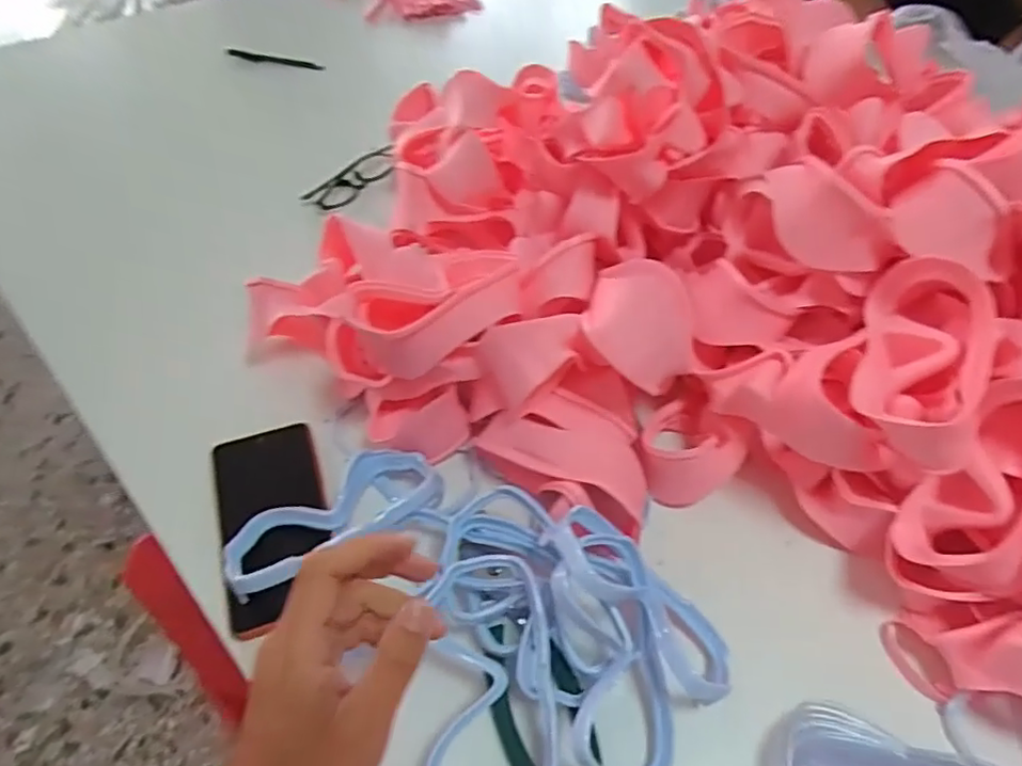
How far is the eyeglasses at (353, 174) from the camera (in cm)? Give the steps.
Opposite edges: (309, 205), (393, 148)
Actual size ≈ 11.9 cm
Apparent size = √((393 - 309)² + (205 - 148)²) = 102 px
Focal length ≈ 650 px
Depth = focal length · actual size / apparent size = 650 · 11.9 / 102 = 75.8 cm
